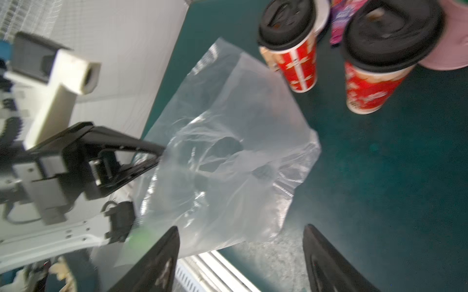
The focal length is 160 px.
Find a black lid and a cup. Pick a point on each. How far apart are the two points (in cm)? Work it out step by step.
Black lid: at (288, 17), depth ≈ 23.6 cm
Cup: at (286, 31), depth ≈ 23.2 cm
Gap in the image plane ≈ 2.2 cm
Depth gap = 23.6 − 23.2 = 0.4 cm
Straight-line distance = √(gap in the image plane² + depth gap²) = √(2.2² + 0.4²) = 2.2 cm
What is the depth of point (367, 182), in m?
0.30
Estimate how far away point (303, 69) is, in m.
0.31
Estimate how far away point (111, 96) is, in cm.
60.2
